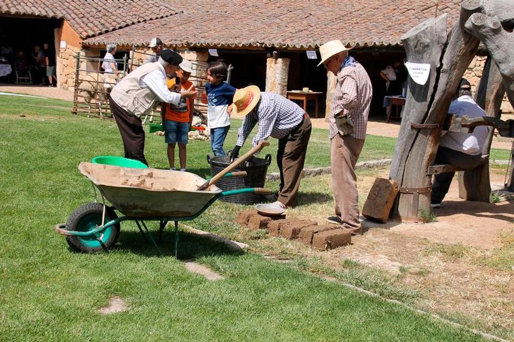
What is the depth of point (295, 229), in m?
5.781
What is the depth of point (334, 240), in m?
5.582
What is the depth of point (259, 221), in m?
6.027
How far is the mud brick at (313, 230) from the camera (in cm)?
568.0
